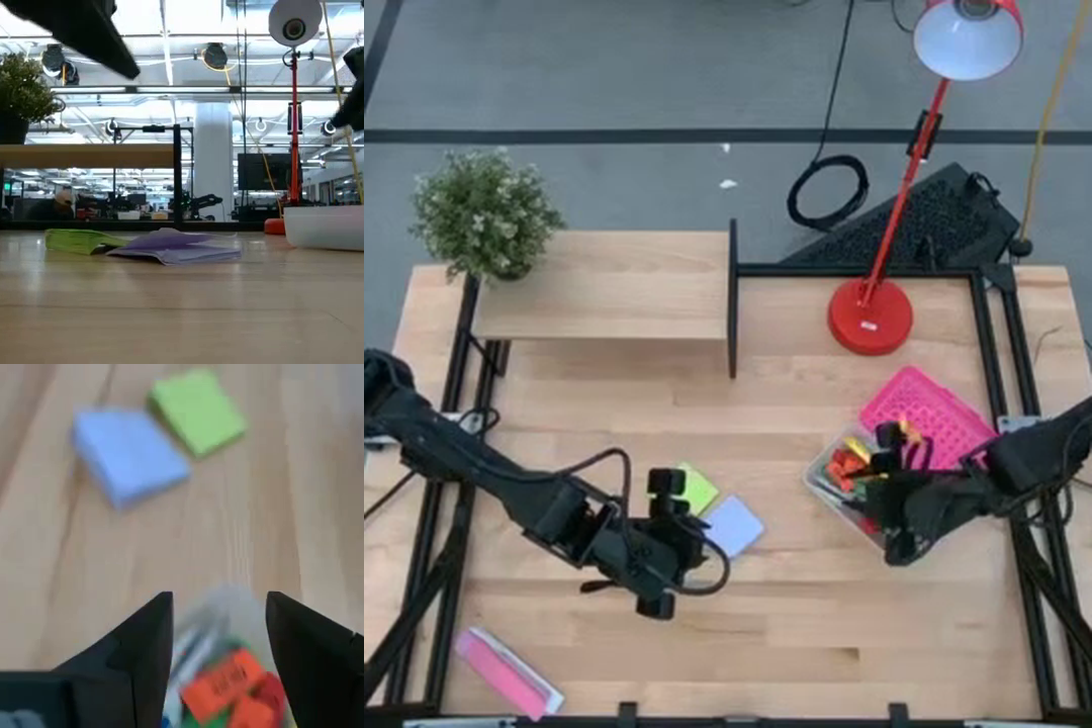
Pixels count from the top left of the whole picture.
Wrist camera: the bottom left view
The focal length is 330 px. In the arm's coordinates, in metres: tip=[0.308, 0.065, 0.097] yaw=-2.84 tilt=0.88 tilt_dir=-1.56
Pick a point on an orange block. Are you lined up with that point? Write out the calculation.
Orange block: at (218, 687)
Going straight down, the gripper lands at: (145, 656)
Offset right in the picture ≈ 0.038 m
Offset up in the picture ≈ -0.019 m
Picture right, in the arm's axes = (cos(yaw), sin(yaw)) = (cos(-2.84), sin(-2.84)) = (-0.955, -0.297)
Picture up, in the arm's axes = (-sin(yaw), cos(yaw)) = (0.297, -0.955)
Move = offset right · picture right + offset up · picture up = 0.038 · (-0.955, -0.297) + (-0.019) · (0.297, -0.955) = (-0.042, 0.007) m
Goal = tip + move = (0.308, 0.065) + (-0.042, 0.007) = (0.266, 0.072) m
Distance to move = √((-0.042)² + 0.007²) = 0.043 m
Lined up (within 0.02 m)? 0.043 ≥ 0.02, so no
